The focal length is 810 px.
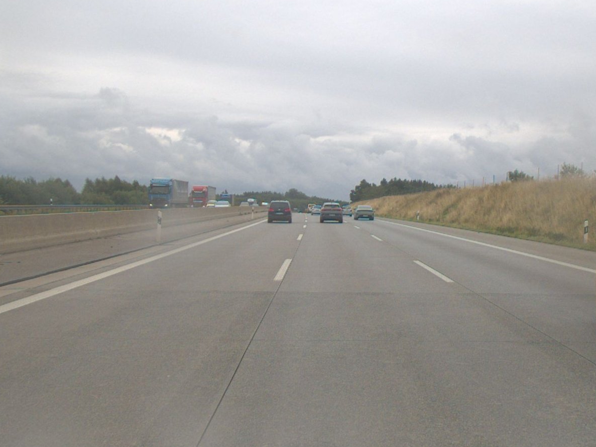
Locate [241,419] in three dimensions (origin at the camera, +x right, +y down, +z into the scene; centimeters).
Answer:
(-39, 133, 583)

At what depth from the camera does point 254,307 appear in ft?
39.6

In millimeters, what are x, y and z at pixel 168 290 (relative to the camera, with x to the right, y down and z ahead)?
(-2239, 1101, 14316)

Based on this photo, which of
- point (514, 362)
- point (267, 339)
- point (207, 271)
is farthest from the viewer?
point (207, 271)

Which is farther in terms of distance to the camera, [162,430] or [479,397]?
[479,397]

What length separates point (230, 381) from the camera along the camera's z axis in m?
7.08

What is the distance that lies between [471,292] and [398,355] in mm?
6089

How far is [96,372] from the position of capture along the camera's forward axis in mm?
7495

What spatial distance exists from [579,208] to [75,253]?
3267 centimetres

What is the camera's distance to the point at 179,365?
25.8 ft

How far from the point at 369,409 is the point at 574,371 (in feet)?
8.08

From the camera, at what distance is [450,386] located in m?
6.81

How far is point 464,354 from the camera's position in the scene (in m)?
8.21

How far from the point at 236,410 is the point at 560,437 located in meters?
2.33

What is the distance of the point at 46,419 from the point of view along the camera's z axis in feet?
19.5

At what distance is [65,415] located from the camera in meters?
6.03

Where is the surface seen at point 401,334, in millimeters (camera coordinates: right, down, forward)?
(1246, 1270, 9720)

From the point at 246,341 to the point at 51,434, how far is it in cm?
375

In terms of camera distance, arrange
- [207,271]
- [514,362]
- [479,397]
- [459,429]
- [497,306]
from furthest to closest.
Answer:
[207,271] → [497,306] → [514,362] → [479,397] → [459,429]

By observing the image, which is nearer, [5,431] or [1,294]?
[5,431]

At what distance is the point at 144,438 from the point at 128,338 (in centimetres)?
394

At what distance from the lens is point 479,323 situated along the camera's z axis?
10400 millimetres

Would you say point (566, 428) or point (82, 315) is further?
point (82, 315)
